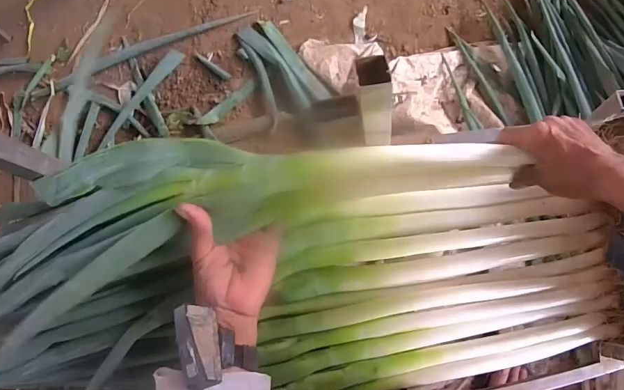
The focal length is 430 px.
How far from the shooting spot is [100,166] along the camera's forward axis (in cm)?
38.9

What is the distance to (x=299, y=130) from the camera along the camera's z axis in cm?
79.4

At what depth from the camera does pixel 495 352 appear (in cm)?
43.3

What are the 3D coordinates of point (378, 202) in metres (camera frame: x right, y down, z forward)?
(0.073, 0.008, 0.470)

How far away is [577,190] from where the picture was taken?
13.38 inches

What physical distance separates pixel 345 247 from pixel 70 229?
309 millimetres

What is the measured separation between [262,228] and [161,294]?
0.147 metres

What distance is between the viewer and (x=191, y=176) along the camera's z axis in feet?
1.308

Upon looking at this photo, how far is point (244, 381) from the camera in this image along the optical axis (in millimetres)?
347

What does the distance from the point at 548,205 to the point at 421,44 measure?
1.495 feet

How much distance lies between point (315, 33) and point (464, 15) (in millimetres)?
307

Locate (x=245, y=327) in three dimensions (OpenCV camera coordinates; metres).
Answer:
(-0.064, 0.123, 0.386)

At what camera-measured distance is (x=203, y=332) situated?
333mm

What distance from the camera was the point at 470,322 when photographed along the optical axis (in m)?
0.446

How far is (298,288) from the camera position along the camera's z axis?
474mm

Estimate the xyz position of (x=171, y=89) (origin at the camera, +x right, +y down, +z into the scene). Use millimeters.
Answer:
(-294, -226, 850)
